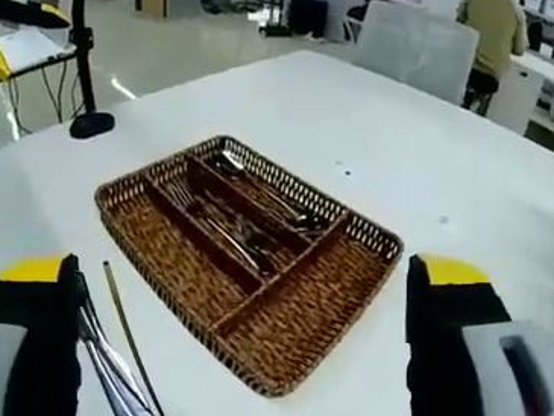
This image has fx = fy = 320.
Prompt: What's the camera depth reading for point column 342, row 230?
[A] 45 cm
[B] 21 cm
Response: [A] 45 cm

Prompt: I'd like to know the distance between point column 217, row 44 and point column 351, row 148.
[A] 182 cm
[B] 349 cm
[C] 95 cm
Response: [B] 349 cm

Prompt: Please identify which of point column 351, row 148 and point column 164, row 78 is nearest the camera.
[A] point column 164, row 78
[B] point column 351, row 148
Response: [B] point column 351, row 148

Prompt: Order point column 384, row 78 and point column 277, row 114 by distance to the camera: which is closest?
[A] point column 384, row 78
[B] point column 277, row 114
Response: [B] point column 277, row 114

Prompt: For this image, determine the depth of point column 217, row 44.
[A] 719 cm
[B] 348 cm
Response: [B] 348 cm

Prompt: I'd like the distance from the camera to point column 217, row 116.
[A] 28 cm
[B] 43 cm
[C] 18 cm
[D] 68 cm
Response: [D] 68 cm

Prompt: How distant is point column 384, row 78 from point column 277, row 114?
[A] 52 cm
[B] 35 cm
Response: [A] 52 cm

